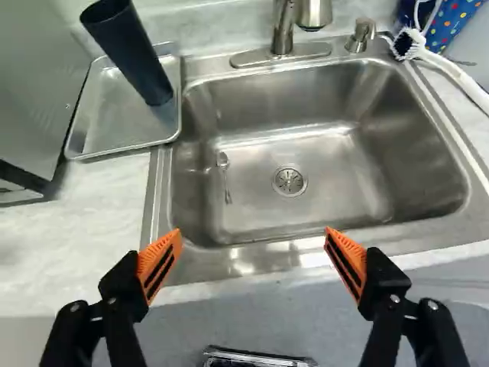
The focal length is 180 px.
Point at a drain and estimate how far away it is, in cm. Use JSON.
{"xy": [289, 181], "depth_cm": 52.4}
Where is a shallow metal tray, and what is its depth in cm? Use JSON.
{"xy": [103, 115], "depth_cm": 41.7}
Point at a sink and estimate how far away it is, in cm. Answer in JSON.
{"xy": [367, 168], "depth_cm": 51.2}
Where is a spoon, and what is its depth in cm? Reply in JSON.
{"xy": [225, 177], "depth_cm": 54.2}
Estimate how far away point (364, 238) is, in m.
0.267
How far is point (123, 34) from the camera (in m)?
0.285
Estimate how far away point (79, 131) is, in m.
0.381
